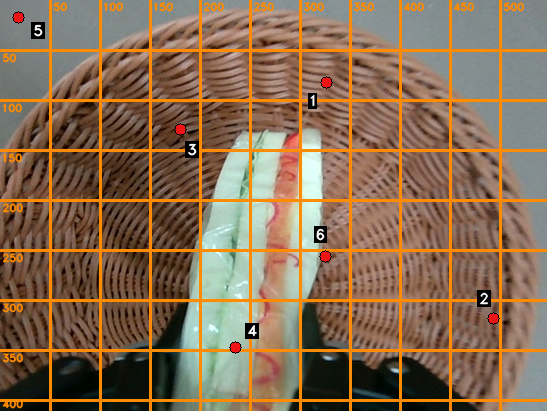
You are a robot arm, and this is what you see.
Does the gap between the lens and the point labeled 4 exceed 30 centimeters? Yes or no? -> No
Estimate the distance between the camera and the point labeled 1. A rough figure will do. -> It's 20 centimeters away.
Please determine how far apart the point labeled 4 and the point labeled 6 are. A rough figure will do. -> Somewhere around 12 centimeters.
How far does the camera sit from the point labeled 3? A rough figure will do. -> About 23 centimeters.
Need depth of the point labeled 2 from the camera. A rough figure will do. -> The depth is 21 centimeters.
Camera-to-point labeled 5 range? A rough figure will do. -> I'd say 23 centimeters.
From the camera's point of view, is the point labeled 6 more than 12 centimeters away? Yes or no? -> Yes
